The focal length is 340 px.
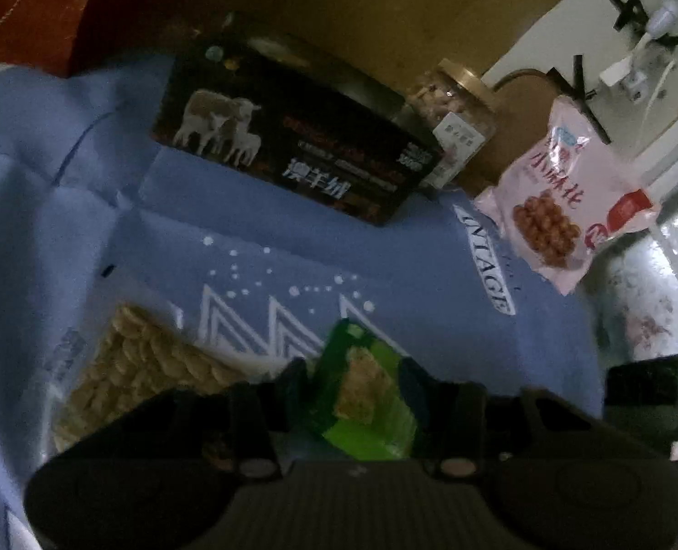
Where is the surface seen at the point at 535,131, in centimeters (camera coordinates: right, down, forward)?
(27.9, -21.1, 39.8)

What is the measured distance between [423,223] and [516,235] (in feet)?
0.673

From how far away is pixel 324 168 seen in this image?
229mm

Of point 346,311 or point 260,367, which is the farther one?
point 346,311

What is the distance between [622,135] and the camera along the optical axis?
0.419 m

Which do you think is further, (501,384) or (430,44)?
(430,44)

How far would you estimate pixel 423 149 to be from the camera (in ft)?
0.735

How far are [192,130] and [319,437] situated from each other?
0.639ft

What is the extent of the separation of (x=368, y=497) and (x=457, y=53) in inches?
17.32

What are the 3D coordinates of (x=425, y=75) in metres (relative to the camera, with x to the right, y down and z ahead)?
(0.095, -0.228, 0.330)

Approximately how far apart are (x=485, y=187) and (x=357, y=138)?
340 millimetres

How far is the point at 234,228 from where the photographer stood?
0.188 meters

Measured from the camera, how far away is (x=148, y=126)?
0.191 m

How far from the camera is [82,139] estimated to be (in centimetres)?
15.1

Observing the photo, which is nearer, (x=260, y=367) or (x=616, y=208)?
(x=260, y=367)

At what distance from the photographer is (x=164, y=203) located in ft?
0.551

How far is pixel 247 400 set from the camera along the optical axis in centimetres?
8.6

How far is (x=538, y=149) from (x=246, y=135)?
398 mm

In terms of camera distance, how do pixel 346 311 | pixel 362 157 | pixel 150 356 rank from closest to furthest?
1. pixel 150 356
2. pixel 346 311
3. pixel 362 157

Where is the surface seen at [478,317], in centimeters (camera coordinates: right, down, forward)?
(12.3, 3.7, 28.1)

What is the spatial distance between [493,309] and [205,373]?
0.274 meters

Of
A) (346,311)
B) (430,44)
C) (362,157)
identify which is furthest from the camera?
(430,44)

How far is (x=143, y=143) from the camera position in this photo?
0.593 feet
